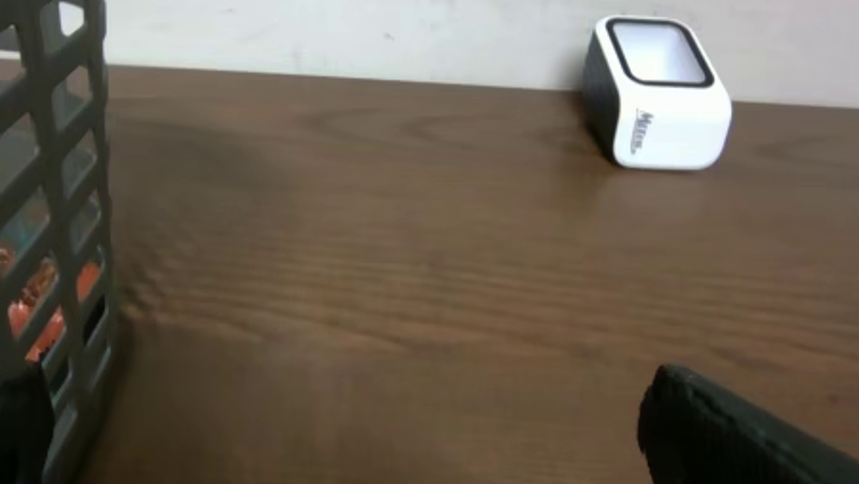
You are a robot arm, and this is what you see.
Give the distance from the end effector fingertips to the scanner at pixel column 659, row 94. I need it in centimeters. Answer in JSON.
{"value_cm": 43.5}

